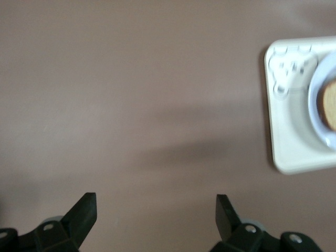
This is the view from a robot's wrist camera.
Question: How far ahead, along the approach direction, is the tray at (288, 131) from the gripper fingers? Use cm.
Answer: 26.8 cm

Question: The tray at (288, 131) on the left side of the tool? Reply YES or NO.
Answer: NO

